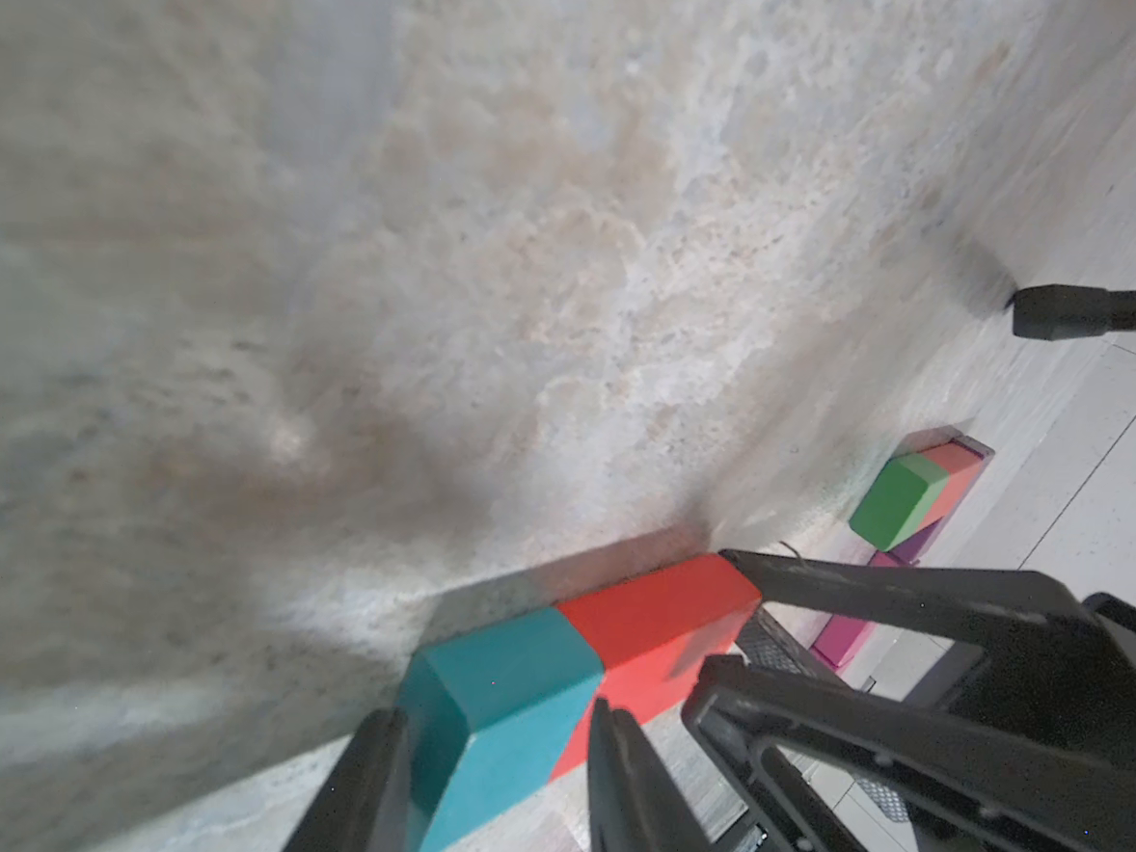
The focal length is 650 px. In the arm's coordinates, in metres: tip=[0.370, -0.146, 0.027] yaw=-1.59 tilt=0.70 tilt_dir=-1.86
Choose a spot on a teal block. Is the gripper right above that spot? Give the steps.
Teal block: pixel (498, 680)
Spot straight below the gripper: (505, 732)
Error right in the image: about 0.003 m
Error up in the image: about 0.004 m
Image right, in the arm's axes = (cos(yaw), sin(yaw)) = (cos(-1.59), sin(-1.59)) = (-0.019, -1.000)
Image up, in the arm's axes = (-sin(yaw), cos(yaw)) = (1.000, -0.019)
Move = error right * image right + error up * image up = 0.003 * (-0.019, -1.000) + 0.004 * (1.000, -0.019) = (0.004, -0.003) m
New position = tip + move = (0.370, -0.146) + (0.004, -0.003) = (0.374, -0.149) m
Length of the move = sqrt(0.004^2 + (-0.003)^2) = 0.005 m
Lined up (within 0.02 m)? 0.005 < 0.02, so yes
